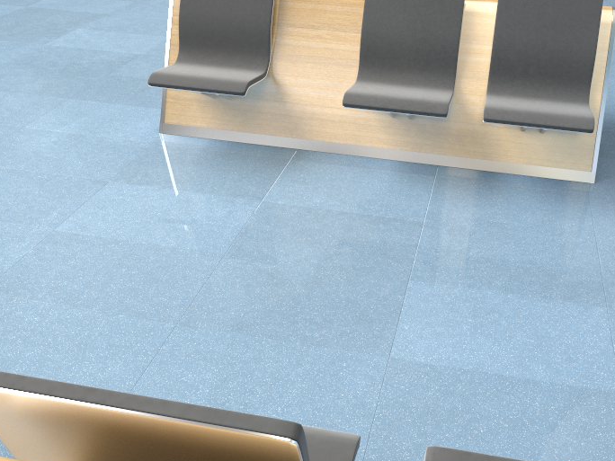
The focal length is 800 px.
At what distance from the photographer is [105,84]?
5008mm

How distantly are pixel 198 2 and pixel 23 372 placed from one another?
2264 millimetres

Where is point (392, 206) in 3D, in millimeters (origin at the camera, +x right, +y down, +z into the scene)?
(386, -110, 3601)

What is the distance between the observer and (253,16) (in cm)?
405

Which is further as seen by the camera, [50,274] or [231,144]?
[231,144]

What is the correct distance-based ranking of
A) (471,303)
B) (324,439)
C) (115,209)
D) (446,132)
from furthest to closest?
(446,132) → (115,209) → (471,303) → (324,439)

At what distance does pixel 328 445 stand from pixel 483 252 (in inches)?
67.9

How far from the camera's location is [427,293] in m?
2.97

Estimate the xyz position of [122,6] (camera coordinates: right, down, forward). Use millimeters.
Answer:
(-1578, -1916, 6845)

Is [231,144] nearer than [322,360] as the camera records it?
No

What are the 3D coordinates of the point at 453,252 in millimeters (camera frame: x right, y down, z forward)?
(598, 88, 3243)

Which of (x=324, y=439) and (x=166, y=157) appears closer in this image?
(x=324, y=439)

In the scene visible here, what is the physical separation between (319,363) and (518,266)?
3.32ft

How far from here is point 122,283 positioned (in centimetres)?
301

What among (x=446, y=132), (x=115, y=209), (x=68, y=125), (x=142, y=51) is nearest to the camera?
(x=115, y=209)

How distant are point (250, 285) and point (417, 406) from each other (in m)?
0.86

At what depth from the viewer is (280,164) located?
13.1 ft

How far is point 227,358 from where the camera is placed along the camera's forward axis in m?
2.62

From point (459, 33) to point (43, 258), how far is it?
7.11ft

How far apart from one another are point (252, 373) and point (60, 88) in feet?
9.93

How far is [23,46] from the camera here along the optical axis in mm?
5715

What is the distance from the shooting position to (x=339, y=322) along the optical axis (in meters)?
2.80

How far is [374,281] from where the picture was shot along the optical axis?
3.04 m
